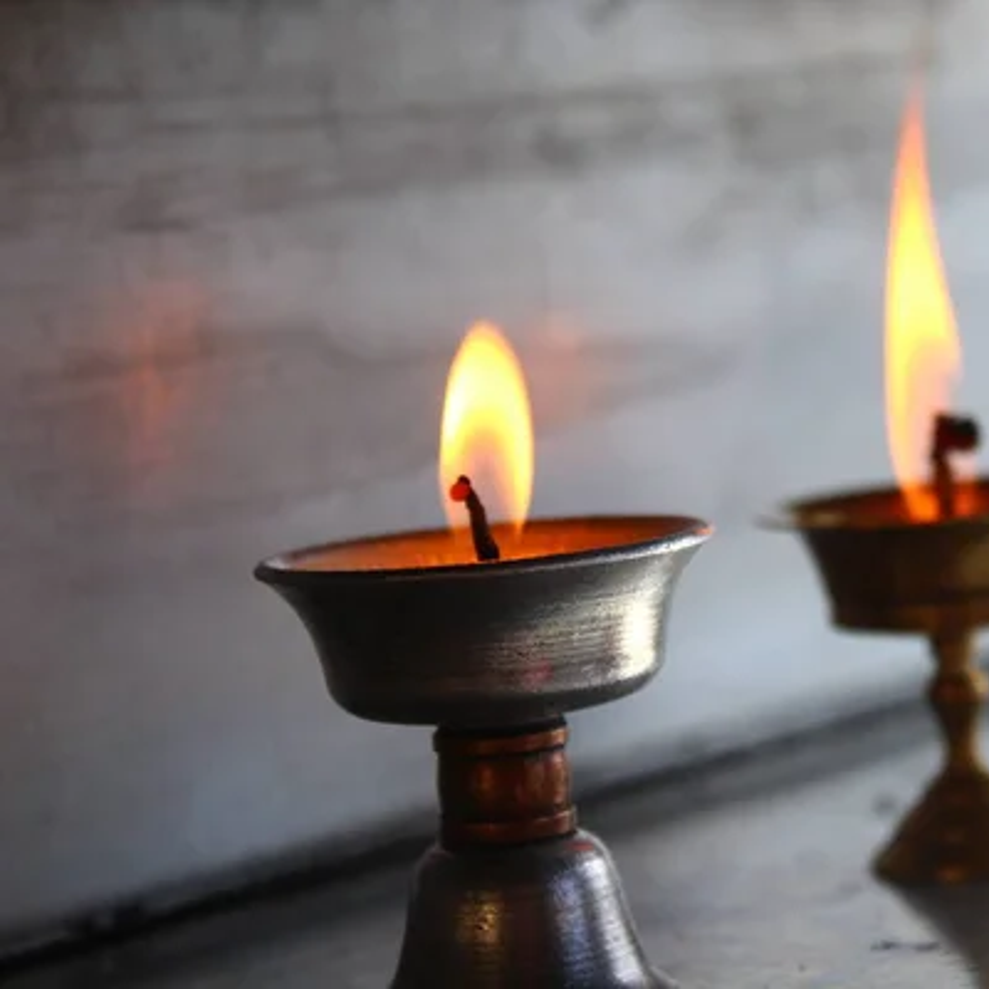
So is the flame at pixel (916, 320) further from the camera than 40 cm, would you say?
Yes.
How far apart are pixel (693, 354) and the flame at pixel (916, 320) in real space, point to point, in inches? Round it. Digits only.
3
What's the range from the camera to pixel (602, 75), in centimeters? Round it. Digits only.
60
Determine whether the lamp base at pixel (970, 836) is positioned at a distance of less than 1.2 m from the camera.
Yes.
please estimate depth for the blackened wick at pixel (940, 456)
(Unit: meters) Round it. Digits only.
0.53
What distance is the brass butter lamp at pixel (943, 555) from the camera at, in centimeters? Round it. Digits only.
51
